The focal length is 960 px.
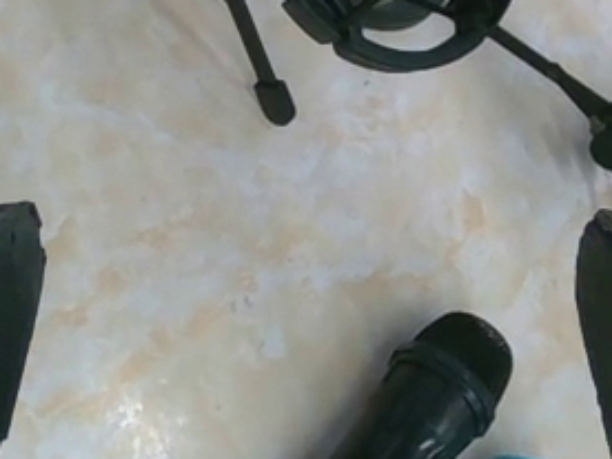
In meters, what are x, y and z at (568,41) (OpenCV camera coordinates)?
(0.155, -0.112, 0.558)

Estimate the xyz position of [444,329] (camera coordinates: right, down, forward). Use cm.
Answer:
(5.9, 4.1, 41.9)

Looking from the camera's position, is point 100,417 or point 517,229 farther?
point 517,229

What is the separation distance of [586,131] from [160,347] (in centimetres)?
28.9

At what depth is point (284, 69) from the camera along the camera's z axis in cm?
44.7

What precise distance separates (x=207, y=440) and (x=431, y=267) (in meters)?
0.141

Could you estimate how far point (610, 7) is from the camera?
23.03 inches

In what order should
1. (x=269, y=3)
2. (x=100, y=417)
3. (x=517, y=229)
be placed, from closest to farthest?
(x=100, y=417)
(x=269, y=3)
(x=517, y=229)

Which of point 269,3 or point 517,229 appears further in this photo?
point 517,229

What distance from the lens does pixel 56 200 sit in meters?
0.377

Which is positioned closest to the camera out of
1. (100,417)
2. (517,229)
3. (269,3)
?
(100,417)

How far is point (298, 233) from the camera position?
431 mm

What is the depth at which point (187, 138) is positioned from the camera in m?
0.412

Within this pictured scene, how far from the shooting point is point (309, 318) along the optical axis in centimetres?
42.5

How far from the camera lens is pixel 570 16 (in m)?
0.563

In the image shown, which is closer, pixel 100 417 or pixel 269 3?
pixel 100 417

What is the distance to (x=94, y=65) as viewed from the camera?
397mm

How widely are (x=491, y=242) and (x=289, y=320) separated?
12.6 cm

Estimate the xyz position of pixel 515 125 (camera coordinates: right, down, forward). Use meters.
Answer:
(0.113, -0.057, 0.517)

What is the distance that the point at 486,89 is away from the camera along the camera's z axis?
20.21 inches

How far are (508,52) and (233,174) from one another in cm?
18.5

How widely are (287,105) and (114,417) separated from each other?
0.152m

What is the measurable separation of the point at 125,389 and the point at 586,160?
298 millimetres
